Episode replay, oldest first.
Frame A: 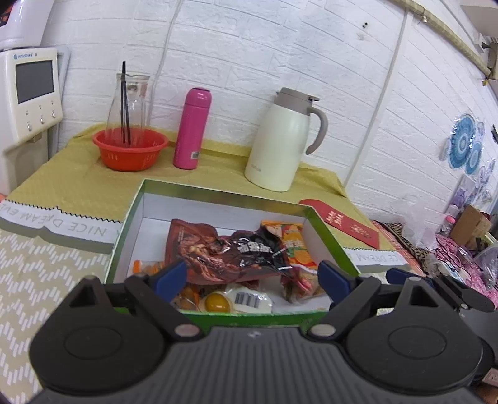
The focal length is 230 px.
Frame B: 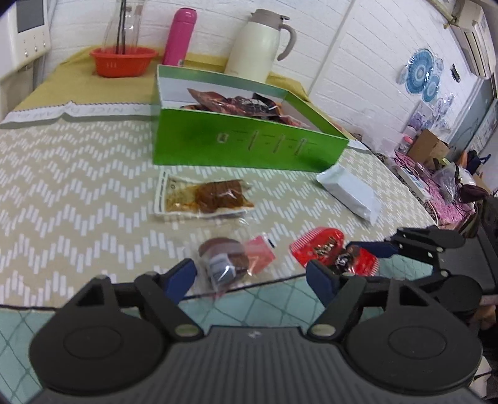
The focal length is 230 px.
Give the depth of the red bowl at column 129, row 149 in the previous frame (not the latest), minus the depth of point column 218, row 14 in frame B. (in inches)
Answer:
-4
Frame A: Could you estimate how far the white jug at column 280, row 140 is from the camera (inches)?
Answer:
22
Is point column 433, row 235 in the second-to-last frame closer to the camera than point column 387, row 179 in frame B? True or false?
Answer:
False.
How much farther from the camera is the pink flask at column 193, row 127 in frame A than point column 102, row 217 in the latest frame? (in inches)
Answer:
13
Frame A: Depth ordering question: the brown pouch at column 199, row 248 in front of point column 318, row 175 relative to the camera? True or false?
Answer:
True.
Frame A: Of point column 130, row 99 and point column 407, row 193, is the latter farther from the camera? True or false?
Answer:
True.
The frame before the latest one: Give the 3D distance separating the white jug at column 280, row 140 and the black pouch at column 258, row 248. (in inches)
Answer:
14
